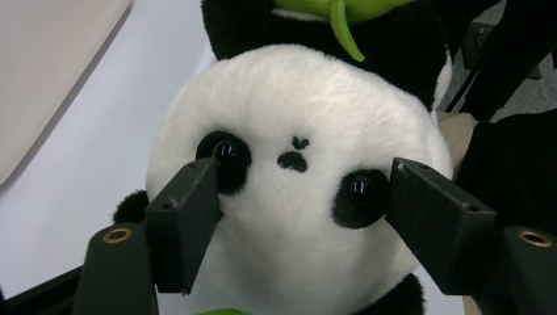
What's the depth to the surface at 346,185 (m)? 0.093
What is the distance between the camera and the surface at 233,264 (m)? 0.103
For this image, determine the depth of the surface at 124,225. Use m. 0.066
